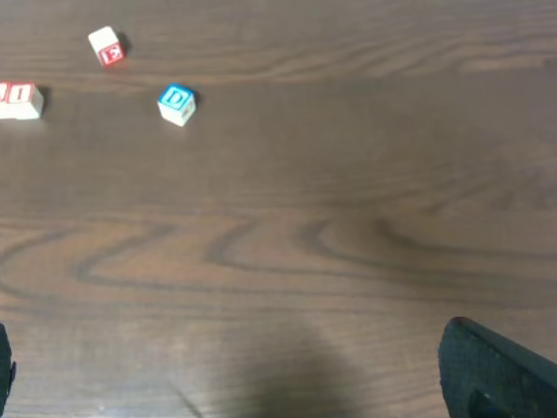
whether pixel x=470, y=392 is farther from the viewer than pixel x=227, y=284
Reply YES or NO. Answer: NO
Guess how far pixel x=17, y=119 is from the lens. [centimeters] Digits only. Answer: 49.4
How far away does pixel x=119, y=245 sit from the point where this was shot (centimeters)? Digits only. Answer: 44.2
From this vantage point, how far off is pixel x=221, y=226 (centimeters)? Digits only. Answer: 45.5
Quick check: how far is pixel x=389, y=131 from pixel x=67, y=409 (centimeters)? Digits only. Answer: 42.8
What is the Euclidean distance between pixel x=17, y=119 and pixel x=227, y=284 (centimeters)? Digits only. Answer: 32.7
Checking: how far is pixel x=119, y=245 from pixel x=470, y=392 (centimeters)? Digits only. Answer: 40.6
